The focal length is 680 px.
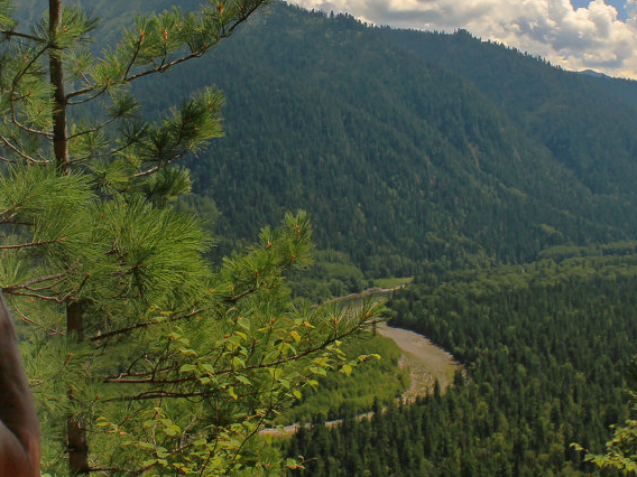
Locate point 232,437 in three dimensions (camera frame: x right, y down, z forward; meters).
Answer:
(-0.50, 1.10, 3.91)

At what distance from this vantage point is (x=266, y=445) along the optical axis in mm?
4944

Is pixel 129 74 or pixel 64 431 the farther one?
pixel 129 74

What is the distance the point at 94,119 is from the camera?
310 inches

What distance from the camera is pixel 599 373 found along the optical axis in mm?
82387

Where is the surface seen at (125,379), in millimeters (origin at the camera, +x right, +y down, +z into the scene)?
(-1285, 916, 4493)

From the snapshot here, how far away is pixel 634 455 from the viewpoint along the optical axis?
8.25 m

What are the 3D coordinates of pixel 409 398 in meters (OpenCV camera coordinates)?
(10.18, 18.17, 82.65)

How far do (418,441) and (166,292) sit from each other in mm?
63478

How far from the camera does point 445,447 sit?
65.0 meters

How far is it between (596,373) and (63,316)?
282 feet

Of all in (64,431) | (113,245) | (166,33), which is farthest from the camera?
(166,33)

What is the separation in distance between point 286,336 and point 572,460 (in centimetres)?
6864

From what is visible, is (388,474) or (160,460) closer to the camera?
(160,460)

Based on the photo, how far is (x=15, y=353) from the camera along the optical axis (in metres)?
1.30

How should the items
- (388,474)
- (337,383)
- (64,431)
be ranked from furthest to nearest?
1. (337,383)
2. (388,474)
3. (64,431)

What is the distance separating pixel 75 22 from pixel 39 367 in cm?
289

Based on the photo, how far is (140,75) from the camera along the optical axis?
5.55m

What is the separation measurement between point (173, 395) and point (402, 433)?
6417 centimetres

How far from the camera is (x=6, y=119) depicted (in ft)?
18.4

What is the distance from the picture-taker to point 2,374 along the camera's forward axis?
1257 mm

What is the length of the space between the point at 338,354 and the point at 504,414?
2827 inches
